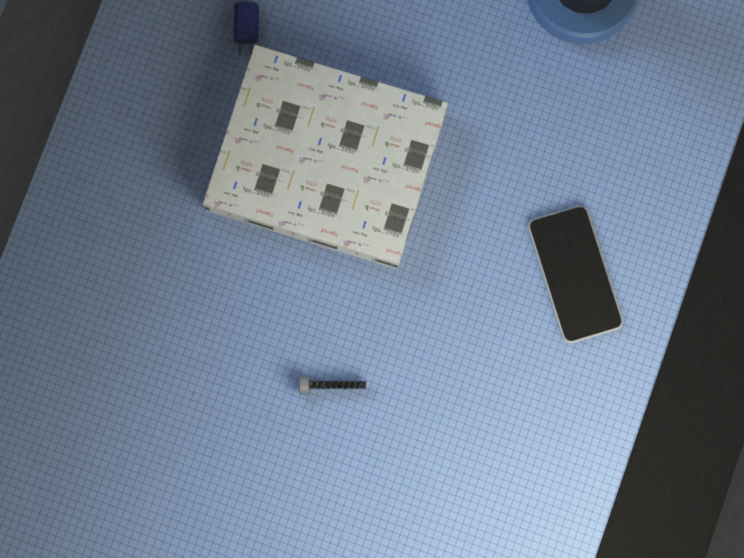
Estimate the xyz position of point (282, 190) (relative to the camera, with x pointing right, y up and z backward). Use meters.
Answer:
(-0.098, 0.097, -1.935)

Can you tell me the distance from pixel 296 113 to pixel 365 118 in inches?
3.03

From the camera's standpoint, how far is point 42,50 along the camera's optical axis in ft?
6.048

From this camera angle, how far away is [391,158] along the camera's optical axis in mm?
1940

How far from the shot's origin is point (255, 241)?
1.978 meters

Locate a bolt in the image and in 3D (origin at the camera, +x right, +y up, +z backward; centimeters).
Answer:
(328, 384), at (-4.9, -11.7, -194.2)

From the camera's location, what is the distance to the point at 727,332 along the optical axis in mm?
2886

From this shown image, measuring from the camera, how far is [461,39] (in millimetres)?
2009

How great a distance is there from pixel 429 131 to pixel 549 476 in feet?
1.329

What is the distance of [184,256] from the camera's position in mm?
1976

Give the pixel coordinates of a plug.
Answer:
[245,23]

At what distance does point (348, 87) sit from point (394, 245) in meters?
0.184

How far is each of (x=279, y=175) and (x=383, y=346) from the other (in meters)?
0.224

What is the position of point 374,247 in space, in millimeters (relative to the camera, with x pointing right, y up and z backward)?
(3, 35, -1927)

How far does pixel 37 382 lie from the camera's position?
195.7 cm

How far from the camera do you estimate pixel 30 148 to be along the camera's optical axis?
6.341 ft
